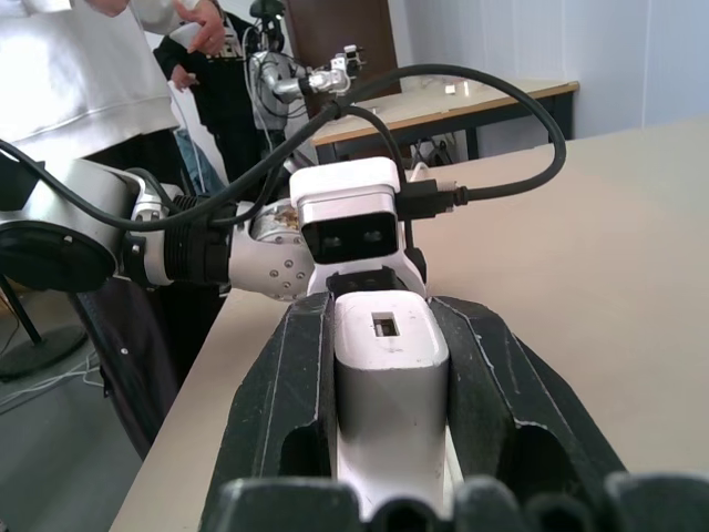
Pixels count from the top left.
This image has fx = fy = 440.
Checking the surface at (376, 420) against the surface at (525, 401), the farther from the camera turns out to be the surface at (376, 420).
Ranking the surface at (366, 435) and the surface at (64, 255) by depth, the farther comes out as the surface at (64, 255).
The estimated distance from the white charger at (389, 382) to the surface at (64, 255) is 23.7 cm.
The white charger at (389, 382) lies at roughly 7.8 cm from the camera.
The camera depth at the surface at (39, 50) is 70.4 cm.
The camera sees the surface at (475, 340) at a depth of 7.2 cm.
The surface at (525, 401) and the surface at (475, 340) are 1.3 cm apart.
